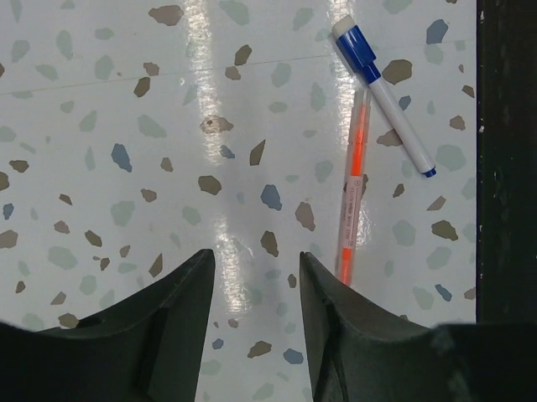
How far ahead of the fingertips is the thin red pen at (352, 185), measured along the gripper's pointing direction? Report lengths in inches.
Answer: 2.7in more.
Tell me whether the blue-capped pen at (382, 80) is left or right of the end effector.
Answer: Going by the photo, right.
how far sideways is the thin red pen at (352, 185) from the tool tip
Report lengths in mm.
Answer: Something like 59mm to the right.
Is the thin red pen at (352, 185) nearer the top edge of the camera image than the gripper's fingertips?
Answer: Yes.
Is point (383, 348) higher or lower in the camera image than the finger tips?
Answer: In the camera image, point (383, 348) appears lower than the finger tips.
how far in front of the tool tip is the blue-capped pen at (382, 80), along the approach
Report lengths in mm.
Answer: 106mm ahead.
